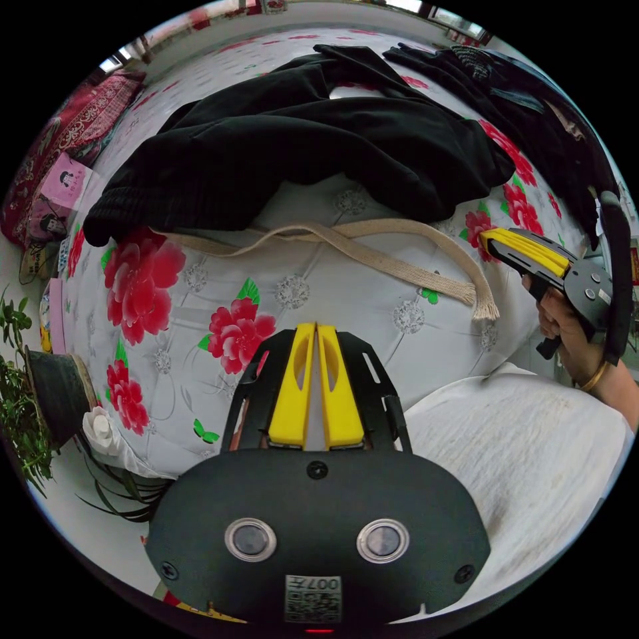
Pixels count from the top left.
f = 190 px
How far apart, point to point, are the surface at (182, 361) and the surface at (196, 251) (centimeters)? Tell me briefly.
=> About 12 cm.
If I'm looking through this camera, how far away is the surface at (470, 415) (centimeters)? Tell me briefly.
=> I'd estimate 14 cm.
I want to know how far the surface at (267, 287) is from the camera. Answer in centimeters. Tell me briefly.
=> That's 16 cm.
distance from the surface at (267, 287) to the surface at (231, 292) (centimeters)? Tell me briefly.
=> Somewhere around 4 cm.
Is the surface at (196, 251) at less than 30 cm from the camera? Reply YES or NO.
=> YES
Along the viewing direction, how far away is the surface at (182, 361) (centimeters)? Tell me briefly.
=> That's 17 cm.
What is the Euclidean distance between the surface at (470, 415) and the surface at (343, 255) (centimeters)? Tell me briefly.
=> About 21 cm, straight-line.
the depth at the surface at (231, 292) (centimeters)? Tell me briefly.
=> 16 cm.
